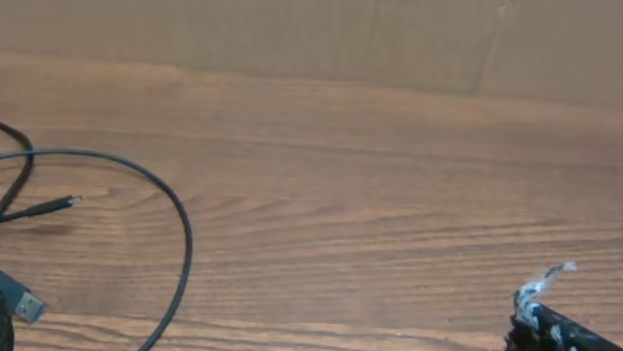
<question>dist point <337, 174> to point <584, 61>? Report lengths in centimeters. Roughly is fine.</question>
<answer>~40 cm</answer>
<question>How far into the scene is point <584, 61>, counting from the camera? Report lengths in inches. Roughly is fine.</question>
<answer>Estimated at 26 in.</answer>
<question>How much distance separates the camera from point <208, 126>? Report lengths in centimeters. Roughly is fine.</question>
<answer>It's about 49 cm away.</answer>
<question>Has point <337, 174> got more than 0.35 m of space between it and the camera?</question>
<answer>Yes.</answer>
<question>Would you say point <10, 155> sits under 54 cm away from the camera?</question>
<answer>Yes.</answer>
